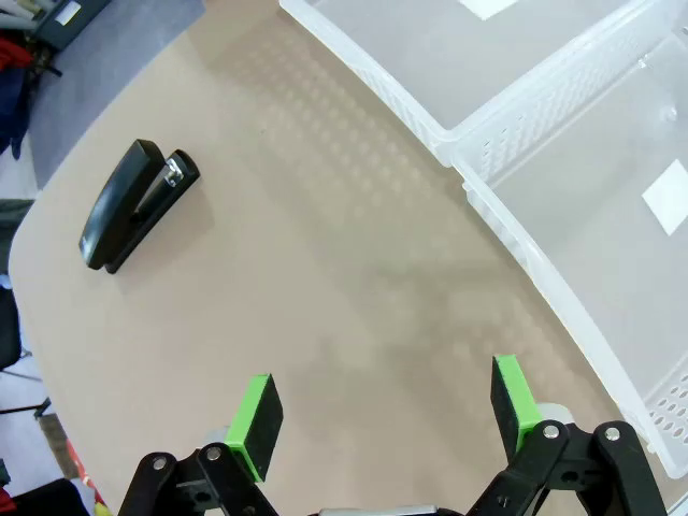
- Give the depth of point (606, 106) relative to the camera. Answer in centimeters.
- Approximately 22.0 cm.
- What is the Euclidean distance between the black stapler @ (138, 203) and point (531, 163) in centimeters?
- Approximately 28.1 cm.
- How far away from the viewer does the black stapler @ (138, 203) sit in centimeters?
- Approximately 26.3 cm.
- Is point (514, 321) nearer the camera than point (263, 100), or is it the reverse?
- Point (514, 321).
- which one closer to camera, point (512, 111) or point (531, 163)?
- Point (512, 111).
- Point (267, 87) is less than 10 cm from camera, true?
- No.
